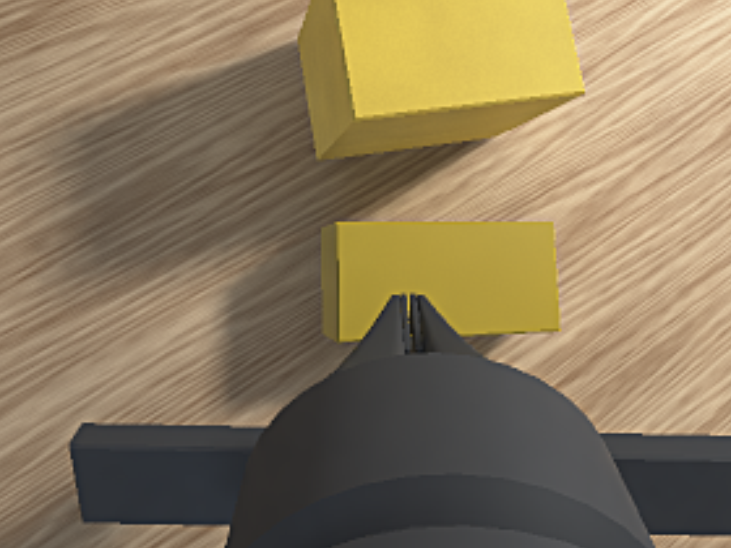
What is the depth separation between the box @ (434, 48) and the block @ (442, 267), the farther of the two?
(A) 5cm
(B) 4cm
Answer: (B) 4cm
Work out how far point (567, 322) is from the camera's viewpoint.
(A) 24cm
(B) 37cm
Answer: (A) 24cm
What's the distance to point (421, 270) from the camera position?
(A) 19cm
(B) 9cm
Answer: (A) 19cm
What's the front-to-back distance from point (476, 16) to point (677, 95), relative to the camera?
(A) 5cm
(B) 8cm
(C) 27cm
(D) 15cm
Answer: (B) 8cm
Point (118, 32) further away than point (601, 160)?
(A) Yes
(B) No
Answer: (B) No
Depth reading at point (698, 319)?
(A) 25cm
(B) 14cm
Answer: (A) 25cm
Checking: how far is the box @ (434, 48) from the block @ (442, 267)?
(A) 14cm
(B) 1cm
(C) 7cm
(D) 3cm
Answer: (C) 7cm
